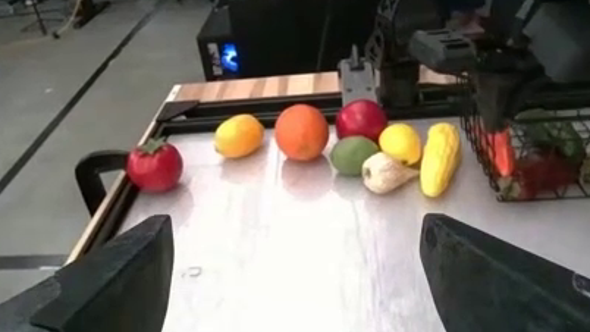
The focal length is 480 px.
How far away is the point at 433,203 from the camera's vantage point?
0.553 m

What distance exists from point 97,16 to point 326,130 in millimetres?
4423

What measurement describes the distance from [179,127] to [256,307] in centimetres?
37.3

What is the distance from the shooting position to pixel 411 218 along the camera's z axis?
53.6 centimetres

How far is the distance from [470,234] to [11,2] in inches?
218.03

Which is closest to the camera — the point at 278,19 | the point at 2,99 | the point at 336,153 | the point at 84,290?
the point at 84,290

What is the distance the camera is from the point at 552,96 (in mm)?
690

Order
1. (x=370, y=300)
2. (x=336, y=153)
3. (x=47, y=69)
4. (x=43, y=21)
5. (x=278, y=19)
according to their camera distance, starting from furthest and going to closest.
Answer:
(x=43, y=21) > (x=47, y=69) > (x=278, y=19) > (x=336, y=153) > (x=370, y=300)

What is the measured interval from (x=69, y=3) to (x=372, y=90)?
463.3 centimetres

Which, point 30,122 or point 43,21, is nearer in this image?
point 30,122

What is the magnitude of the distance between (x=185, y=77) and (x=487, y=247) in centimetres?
306.3

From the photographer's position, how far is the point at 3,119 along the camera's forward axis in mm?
2781

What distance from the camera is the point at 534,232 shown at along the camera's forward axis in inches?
19.70

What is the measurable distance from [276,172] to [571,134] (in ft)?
1.117

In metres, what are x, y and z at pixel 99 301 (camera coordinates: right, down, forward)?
(-0.028, 0.019, 0.065)

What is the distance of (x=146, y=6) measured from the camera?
4.449 m

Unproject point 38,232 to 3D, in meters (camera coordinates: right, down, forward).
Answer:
(-1.061, 0.277, 1.876)

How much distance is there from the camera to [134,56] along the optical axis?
340.2 centimetres

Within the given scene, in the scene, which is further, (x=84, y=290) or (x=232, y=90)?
(x=232, y=90)

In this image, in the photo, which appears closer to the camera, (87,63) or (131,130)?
(131,130)

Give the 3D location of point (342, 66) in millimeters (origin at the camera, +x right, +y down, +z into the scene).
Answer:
(81, -175, 844)

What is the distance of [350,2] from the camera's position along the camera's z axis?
67.90 inches

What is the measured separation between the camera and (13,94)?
308.5cm
